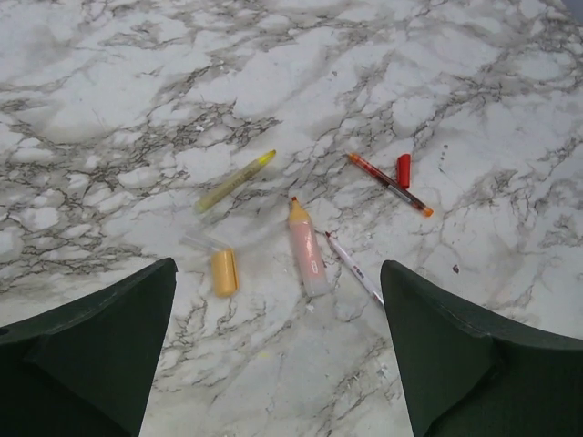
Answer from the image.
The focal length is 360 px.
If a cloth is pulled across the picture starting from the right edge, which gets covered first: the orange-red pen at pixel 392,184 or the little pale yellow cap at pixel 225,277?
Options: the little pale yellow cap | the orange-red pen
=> the orange-red pen
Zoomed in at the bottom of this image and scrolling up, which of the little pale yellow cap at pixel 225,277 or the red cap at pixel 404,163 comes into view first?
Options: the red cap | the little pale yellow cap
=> the little pale yellow cap
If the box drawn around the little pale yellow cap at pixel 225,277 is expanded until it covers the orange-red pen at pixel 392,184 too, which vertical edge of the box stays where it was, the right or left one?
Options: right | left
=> left
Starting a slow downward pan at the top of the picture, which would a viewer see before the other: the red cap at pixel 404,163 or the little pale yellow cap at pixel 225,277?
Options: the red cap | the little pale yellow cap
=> the red cap
